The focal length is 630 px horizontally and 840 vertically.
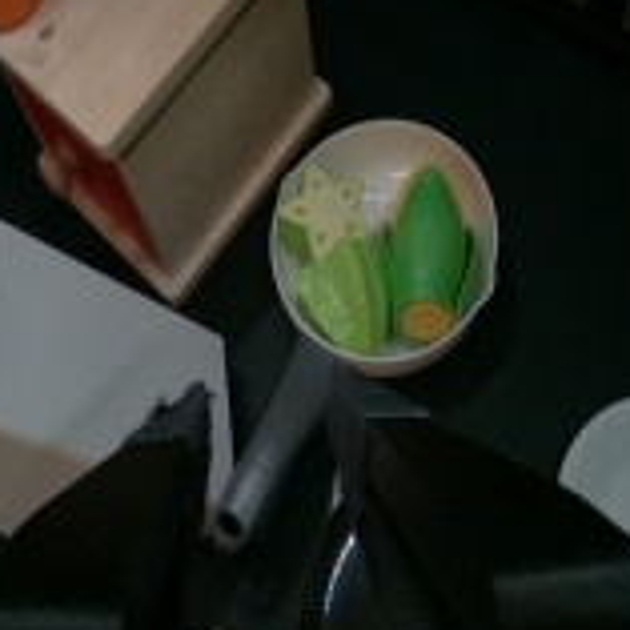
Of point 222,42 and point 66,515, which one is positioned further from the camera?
point 222,42

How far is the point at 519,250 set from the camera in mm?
354

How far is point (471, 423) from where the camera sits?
0.318 metres

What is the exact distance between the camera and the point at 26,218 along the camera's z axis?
1.358 feet

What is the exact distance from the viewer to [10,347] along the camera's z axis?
22.7 cm

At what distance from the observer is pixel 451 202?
0.325 metres

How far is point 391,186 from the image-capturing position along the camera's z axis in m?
0.368

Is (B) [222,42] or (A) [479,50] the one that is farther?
(A) [479,50]

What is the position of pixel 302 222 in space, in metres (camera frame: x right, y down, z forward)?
(-0.007, -0.037, 0.338)

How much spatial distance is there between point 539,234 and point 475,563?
30.0 cm

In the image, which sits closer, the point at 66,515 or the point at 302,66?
the point at 66,515

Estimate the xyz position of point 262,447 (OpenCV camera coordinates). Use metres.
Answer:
(-0.024, 0.046, 0.292)

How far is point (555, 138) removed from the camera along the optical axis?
0.381 m

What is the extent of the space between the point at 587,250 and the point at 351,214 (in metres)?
0.125

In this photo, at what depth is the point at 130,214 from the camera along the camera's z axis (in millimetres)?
339

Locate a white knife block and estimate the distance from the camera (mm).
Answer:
[22, 383], 226 mm

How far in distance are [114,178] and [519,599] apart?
28.2cm

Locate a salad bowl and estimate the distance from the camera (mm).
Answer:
(387,254), 331 mm

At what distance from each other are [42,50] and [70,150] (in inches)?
1.87
